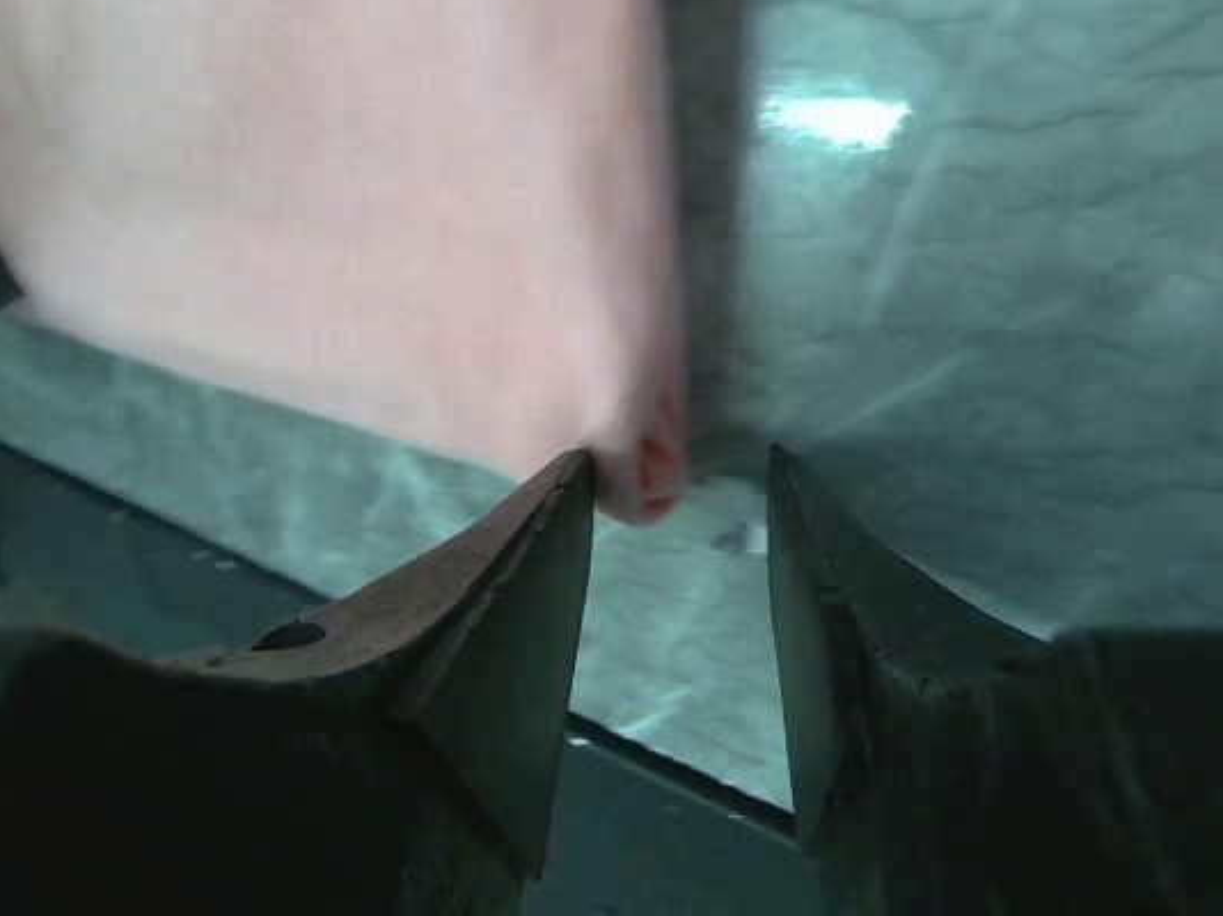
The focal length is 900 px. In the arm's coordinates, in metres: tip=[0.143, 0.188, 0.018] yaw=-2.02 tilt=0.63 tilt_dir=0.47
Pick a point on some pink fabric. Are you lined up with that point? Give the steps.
Pink fabric: pixel (312, 97)
Where the gripper would land if it went straight down: (677, 473)
Gap right in the image ≈ -0.062 m
Gap up in the image ≈ 0.057 m
Image right, in the arm's axes = (cos(yaw), sin(yaw)) = (cos(-2.02), sin(-2.02)) = (-0.434, -0.901)
Image up, in the arm's axes = (-sin(yaw), cos(yaw)) = (0.901, -0.434)
Move = gap right × image right + gap up × image up = -0.062 × (-0.434, -0.901) + 0.057 × (0.901, -0.434) = (0.078, 0.031) m
Goal = tip + move = (0.143, 0.188) + (0.078, 0.031) = (0.221, 0.219) m
Length of the move = √(0.078² + 0.031²) = 0.084 m
Lined up (within 0.02 m)? 0.084 ≥ 0.02, so no
